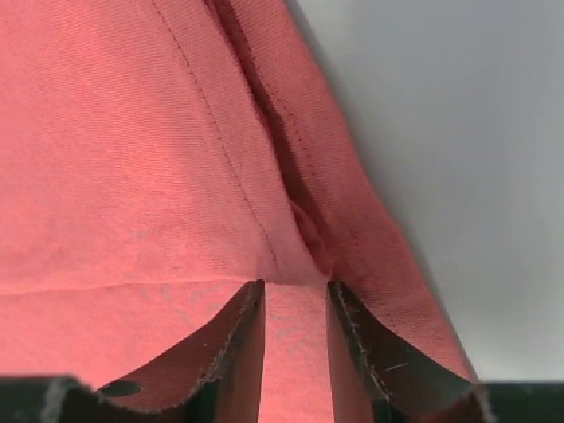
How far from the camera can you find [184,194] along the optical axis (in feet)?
0.53

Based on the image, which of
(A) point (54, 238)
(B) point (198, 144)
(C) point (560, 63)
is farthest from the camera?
(A) point (54, 238)

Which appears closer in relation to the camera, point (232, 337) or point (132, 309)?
point (232, 337)

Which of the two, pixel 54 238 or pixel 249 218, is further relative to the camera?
pixel 54 238

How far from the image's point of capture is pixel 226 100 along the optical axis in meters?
0.14

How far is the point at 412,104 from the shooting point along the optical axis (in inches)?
4.55

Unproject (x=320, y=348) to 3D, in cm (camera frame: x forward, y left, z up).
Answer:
(16.9, -1.3, -4.5)

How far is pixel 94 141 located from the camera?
172 mm

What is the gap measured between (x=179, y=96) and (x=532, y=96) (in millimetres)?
87

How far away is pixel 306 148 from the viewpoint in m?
0.13

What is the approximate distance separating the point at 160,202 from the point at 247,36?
6.7 centimetres

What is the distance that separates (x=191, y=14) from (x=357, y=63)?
41 millimetres

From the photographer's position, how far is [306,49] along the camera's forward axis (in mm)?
119

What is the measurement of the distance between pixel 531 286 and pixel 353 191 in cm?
4.8

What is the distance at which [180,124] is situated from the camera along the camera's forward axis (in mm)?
148

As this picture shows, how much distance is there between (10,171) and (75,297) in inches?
2.59

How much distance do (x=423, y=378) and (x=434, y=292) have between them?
5.9cm

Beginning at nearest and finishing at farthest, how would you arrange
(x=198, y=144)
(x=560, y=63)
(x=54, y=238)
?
(x=560, y=63), (x=198, y=144), (x=54, y=238)

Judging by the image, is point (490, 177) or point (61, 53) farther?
point (61, 53)

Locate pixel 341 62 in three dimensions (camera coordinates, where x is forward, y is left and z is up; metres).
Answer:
(0.119, -0.013, 0.033)

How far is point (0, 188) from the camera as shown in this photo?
8.75 inches

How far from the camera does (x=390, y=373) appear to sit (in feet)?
0.26

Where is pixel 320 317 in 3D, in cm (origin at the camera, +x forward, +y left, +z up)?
(16.1, -1.2, -3.3)
